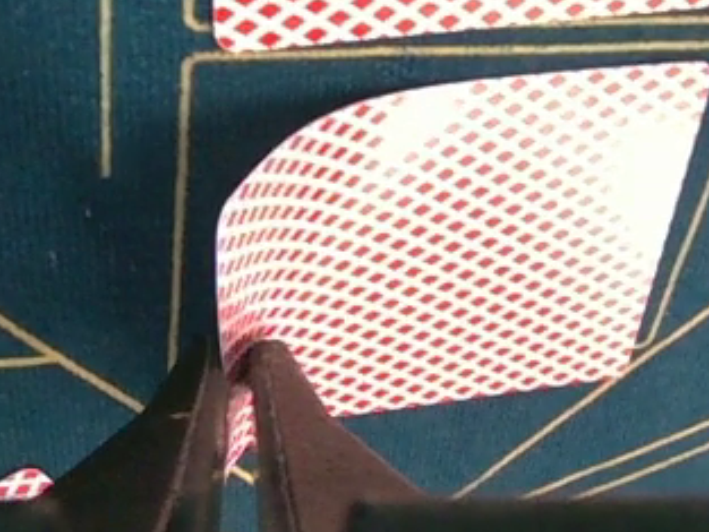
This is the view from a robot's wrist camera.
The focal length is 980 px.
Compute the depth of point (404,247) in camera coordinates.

151 mm

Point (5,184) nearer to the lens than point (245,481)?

no

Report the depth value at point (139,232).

136 mm

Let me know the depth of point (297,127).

135 mm

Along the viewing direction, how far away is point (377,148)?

139 mm

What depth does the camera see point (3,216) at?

128 mm

